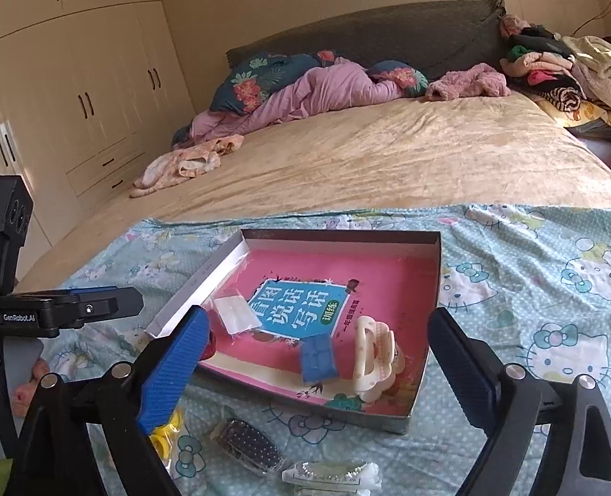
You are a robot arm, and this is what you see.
1. Which one is closer up, the spot at [177, 378] or the spot at [420, 85]?
The spot at [177, 378].
2. Depth reading at the spot at [149, 33]? Roughly is fine.
1948 mm.
3. Depth estimate for the spot at [236, 357], please. Roughly is fine.
289 mm.
4. Please tell me the depth of the spot at [116, 270] as seen from the camera. Roughly is fine.
535 mm.
5. Give the depth of the spot at [311, 5] relative to the camera. Roughly is fine.
1666 mm.
6. Tell me if the spot at [127, 200] is beyond 1500 mm from the camera.
No.
7. The spot at [116, 270] and the spot at [127, 200]: distance? Roughly is fine.
672 mm.
8. Determine the distance from the spot at [177, 378] to the spot at [420, 85]. Roughly is fine.
1547 mm.
